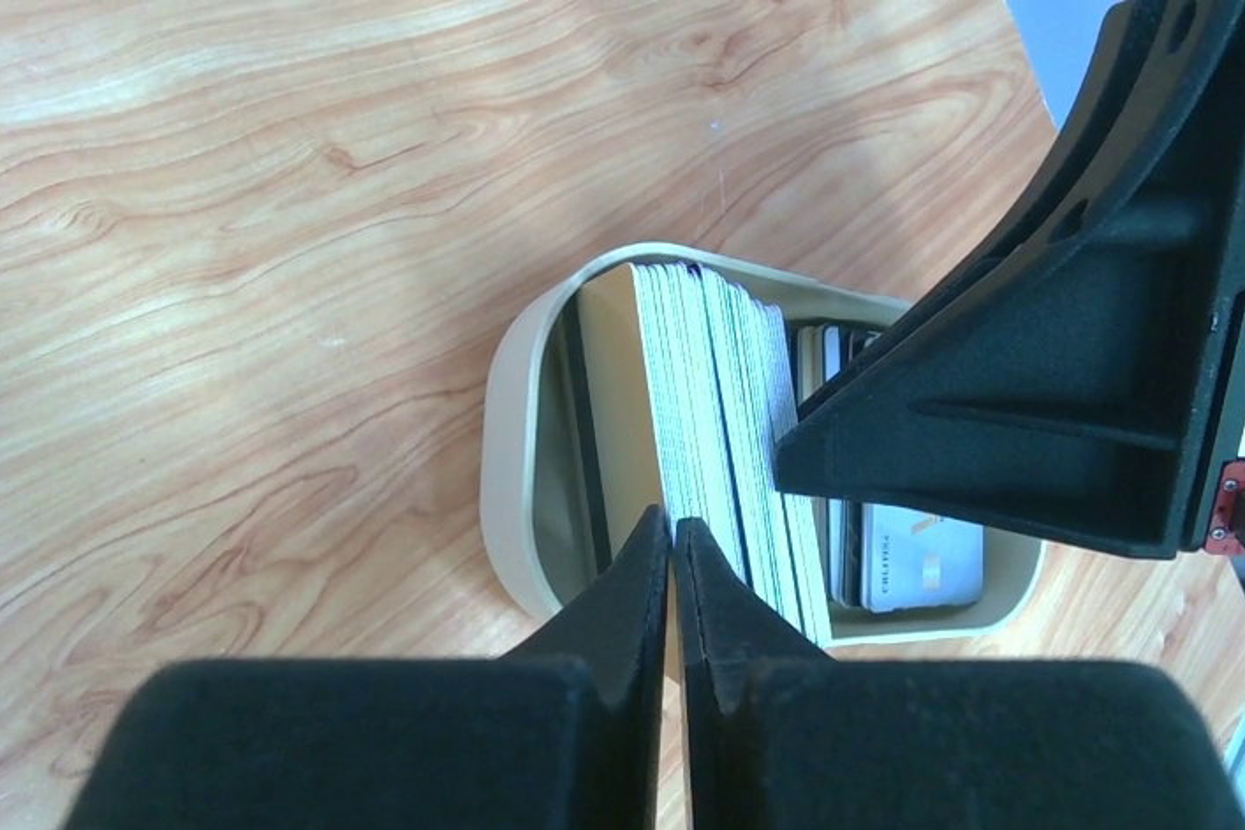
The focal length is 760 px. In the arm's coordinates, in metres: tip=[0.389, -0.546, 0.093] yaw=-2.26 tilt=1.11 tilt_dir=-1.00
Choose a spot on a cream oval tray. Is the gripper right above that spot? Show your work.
Cream oval tray: pixel (504, 459)
Going straight down, the gripper lands at: (576, 526)
Gap right in the picture ≈ -0.021 m
Gap up in the picture ≈ 0.015 m
Picture right, in the arm's axes = (cos(yaw), sin(yaw)) = (cos(-2.26), sin(-2.26)) = (-0.636, -0.772)
Picture up, in the arm's axes = (-sin(yaw), cos(yaw)) = (0.772, -0.636)
Move = gap right · picture right + gap up · picture up = -0.021 · (-0.636, -0.772) + 0.015 · (0.772, -0.636) = (0.025, 0.007) m
Goal = tip + move = (0.389, -0.546) + (0.025, 0.007) = (0.414, -0.539) m
Length of the move = √(0.025² + 0.007²) = 0.026 m
Lined up (within 0.02 m)? 0.026 ≥ 0.02, so no
